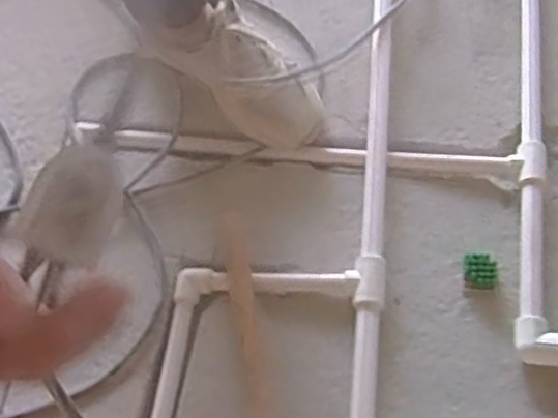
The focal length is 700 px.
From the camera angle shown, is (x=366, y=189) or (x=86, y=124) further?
(x=86, y=124)

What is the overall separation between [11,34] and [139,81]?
20.1 cm

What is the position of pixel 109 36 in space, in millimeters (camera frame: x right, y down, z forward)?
(-223, -232, 1011)

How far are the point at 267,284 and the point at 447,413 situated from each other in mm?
252

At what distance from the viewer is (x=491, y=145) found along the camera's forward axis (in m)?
0.887

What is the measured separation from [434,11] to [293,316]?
0.529 meters

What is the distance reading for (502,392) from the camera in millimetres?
732

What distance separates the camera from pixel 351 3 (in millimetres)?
1029

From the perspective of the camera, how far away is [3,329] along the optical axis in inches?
10.74

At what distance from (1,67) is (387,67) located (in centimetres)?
52.3

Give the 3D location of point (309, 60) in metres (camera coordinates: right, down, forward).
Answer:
(0.046, -0.202, 0.972)

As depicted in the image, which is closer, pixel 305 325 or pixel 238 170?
pixel 305 325

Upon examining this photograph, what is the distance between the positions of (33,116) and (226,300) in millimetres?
381

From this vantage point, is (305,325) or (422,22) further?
(422,22)

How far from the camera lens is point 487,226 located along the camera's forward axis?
83.1 cm

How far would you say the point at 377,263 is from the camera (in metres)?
0.794

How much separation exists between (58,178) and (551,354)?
598 mm

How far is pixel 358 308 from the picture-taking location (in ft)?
2.557

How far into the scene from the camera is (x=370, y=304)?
775mm

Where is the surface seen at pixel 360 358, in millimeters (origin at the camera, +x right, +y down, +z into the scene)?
(92, 164, 750)

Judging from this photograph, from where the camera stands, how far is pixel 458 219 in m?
0.846
